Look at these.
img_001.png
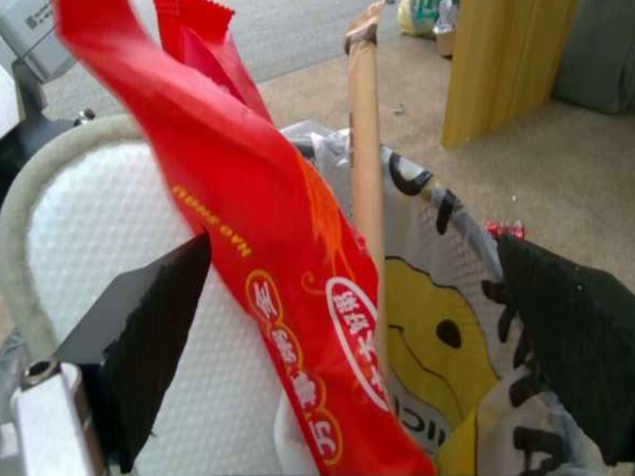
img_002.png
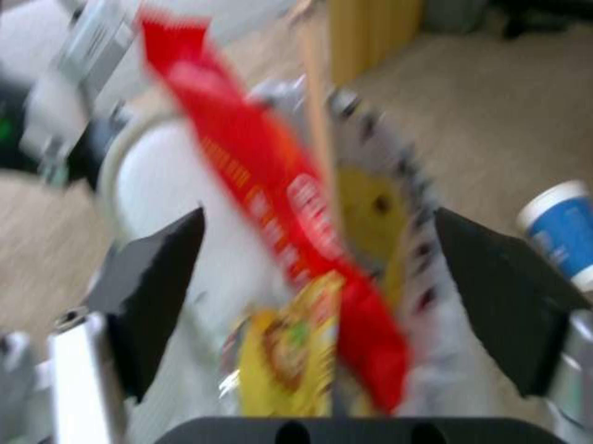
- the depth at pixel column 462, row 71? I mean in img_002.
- 83.8 centimetres
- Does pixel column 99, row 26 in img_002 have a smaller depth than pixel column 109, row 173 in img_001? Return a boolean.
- false
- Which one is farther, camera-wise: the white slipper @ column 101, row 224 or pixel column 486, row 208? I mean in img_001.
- pixel column 486, row 208
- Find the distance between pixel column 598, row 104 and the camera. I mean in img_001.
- 86.9 centimetres
